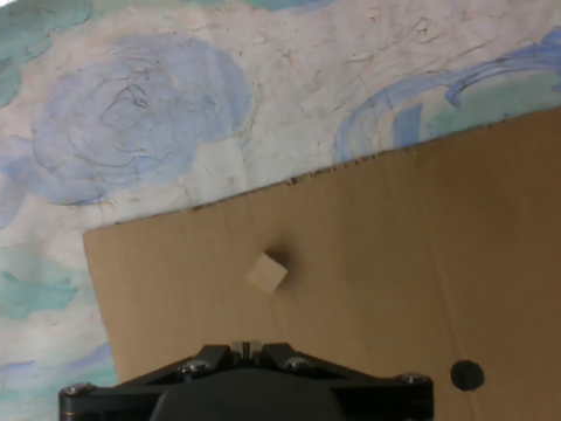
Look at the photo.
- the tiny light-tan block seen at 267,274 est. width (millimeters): 20
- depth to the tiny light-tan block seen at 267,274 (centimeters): 34.2
